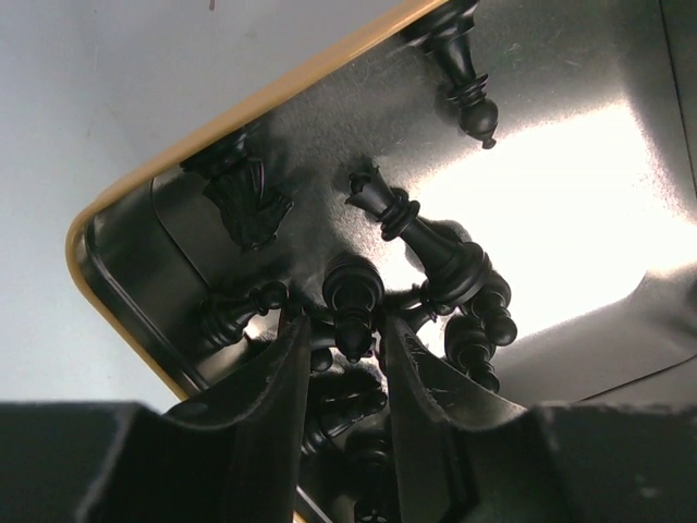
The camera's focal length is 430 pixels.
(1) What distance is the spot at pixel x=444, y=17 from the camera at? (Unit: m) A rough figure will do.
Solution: 0.11 m
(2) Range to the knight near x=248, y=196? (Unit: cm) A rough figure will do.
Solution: 14 cm
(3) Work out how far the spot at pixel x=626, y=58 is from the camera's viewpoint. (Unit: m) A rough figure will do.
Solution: 0.13 m
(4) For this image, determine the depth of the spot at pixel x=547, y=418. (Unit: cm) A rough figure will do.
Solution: 3 cm
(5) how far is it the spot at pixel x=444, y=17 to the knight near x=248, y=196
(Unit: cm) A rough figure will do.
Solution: 8 cm
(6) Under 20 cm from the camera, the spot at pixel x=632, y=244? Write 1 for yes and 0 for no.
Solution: 1
